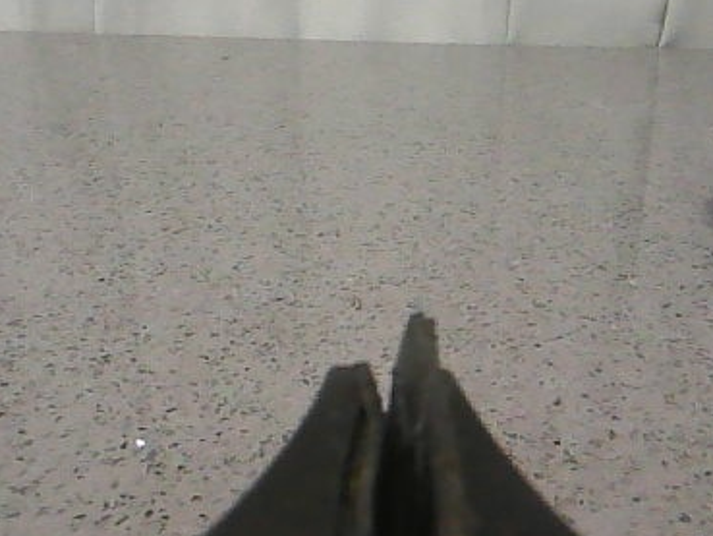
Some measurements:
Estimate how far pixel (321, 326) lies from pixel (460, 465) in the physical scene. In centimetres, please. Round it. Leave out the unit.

23

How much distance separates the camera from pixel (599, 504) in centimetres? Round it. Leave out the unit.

24

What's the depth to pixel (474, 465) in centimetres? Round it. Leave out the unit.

9

